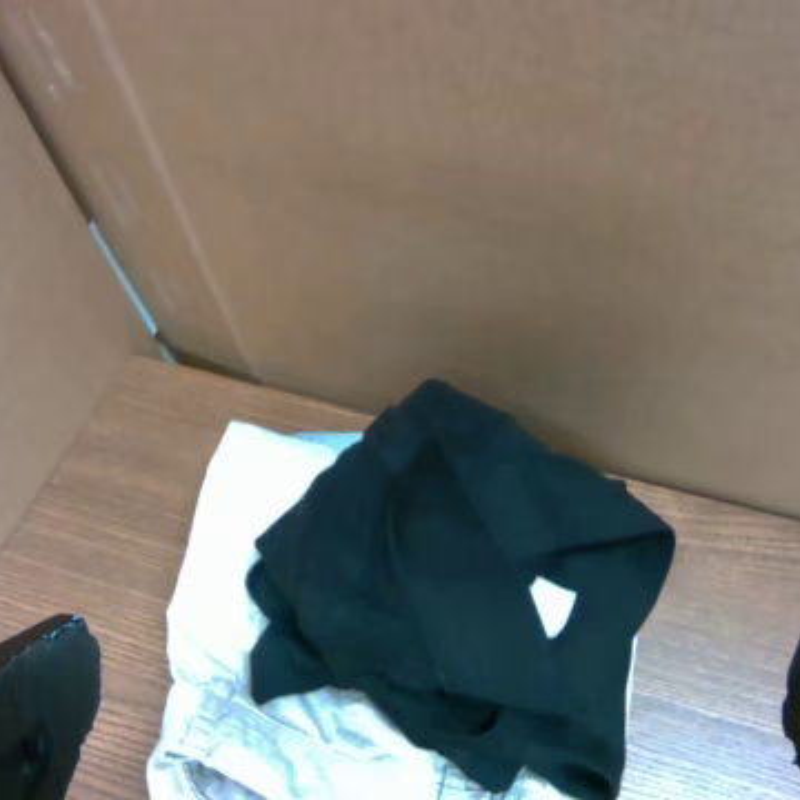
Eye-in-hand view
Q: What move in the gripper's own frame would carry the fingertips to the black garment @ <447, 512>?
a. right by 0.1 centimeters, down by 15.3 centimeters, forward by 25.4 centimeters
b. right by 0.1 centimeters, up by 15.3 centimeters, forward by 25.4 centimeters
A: a
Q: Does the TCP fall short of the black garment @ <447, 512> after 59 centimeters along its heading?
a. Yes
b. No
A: b
